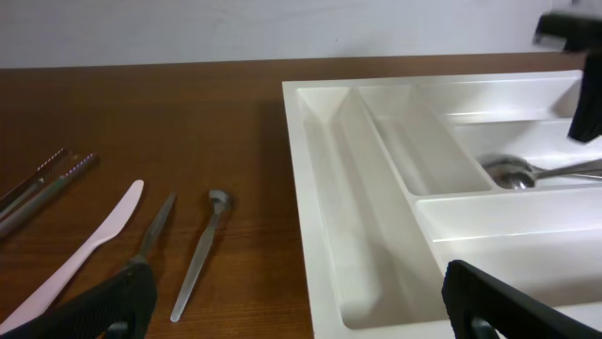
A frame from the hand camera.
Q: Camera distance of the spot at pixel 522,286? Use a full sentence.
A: The z-distance from the camera to the spot at pixel 522,286 is 0.245 meters.
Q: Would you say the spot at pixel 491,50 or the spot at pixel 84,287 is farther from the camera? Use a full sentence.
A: Between the spot at pixel 491,50 and the spot at pixel 84,287, the object deeper in the scene is the spot at pixel 491,50.
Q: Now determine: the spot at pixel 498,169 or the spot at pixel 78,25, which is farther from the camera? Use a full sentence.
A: Of the spot at pixel 498,169 and the spot at pixel 78,25, the more remote from the camera is the spot at pixel 78,25.
